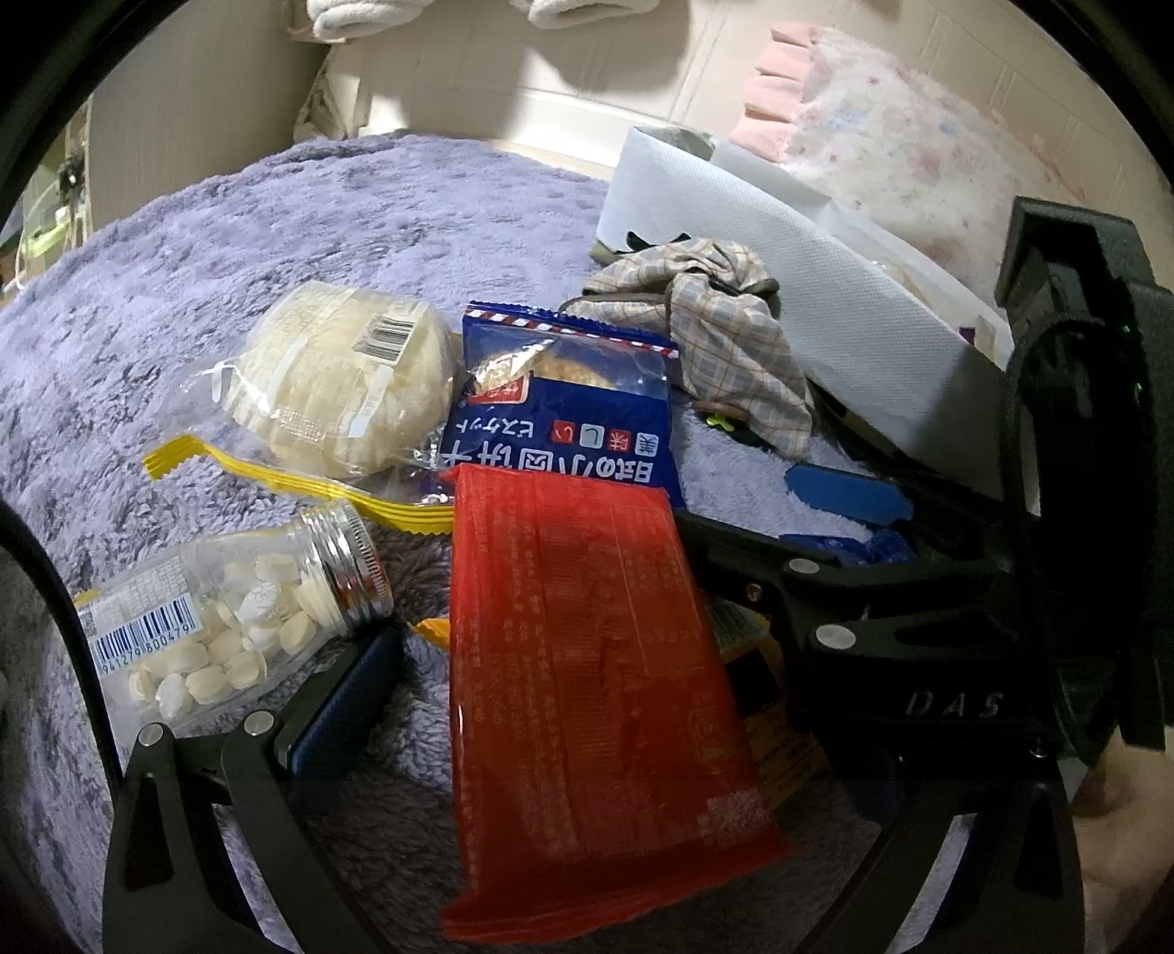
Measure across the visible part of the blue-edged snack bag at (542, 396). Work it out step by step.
Real span ≈ 6.5 cm
Opposite edges: (468, 383), (671, 419)
Span in the image = √((671 - 468)² + (419 - 383)²) = 206 px
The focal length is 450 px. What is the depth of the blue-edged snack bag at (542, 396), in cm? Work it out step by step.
Depth = focal length · real span / span in the image = 450 · 6.5 / 206 = 14.2 cm
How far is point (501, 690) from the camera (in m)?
0.070
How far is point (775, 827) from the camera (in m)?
0.060
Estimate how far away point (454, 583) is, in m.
0.082
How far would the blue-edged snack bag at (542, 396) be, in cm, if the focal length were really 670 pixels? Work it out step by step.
Depth = focal length · real span / span in the image = 670 · 6.5 / 206 = 21.1 cm
